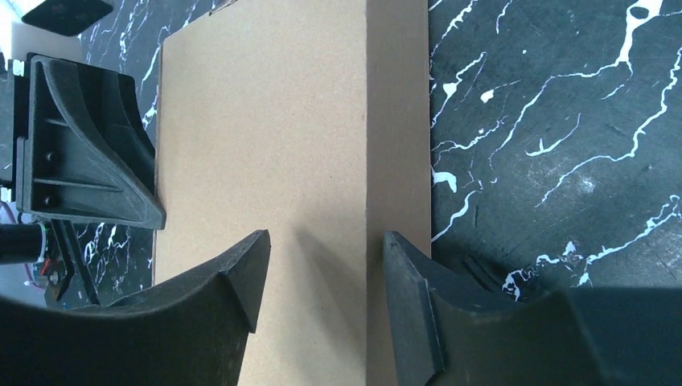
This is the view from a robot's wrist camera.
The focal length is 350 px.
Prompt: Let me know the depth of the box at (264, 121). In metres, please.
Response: roughly 0.187 m

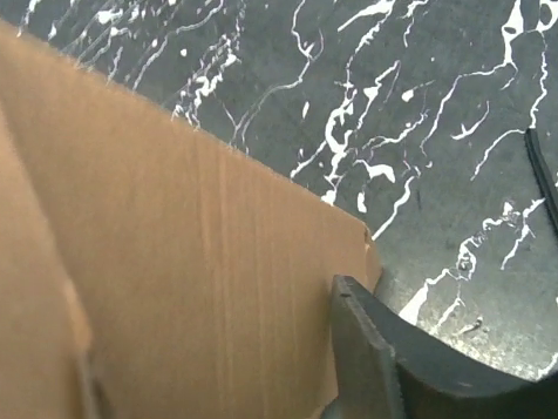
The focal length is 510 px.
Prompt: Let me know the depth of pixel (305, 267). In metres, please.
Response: roughly 0.139 m

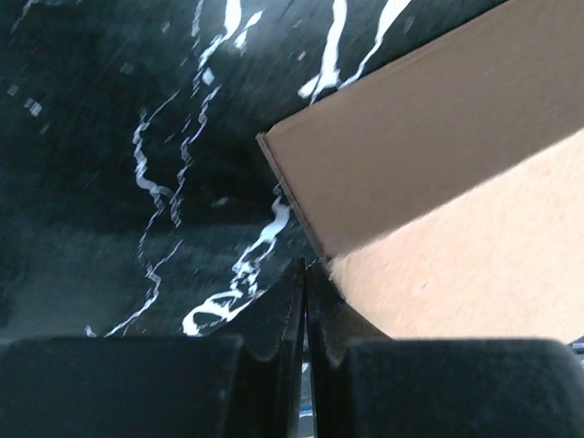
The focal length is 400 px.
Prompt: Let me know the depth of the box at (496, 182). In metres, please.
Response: roughly 0.094 m

